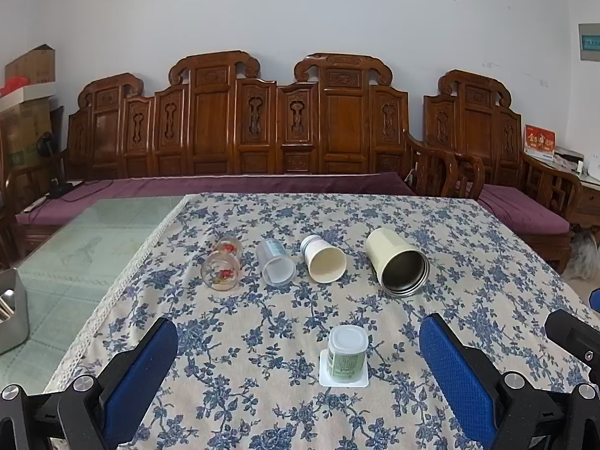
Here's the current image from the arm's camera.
Quick check: the cream paper cup @ (x=323, y=261) wider than 20 cm? (yes/no)
no

Depth-wise, which is further back, the carved wooden bench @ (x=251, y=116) or the translucent plastic cup @ (x=276, y=263)?
The carved wooden bench lies farther out.

Which is farther out, the small green-labelled cup @ (x=345, y=357) or the cream paper cup @ (x=323, y=261)?
The cream paper cup is deeper.

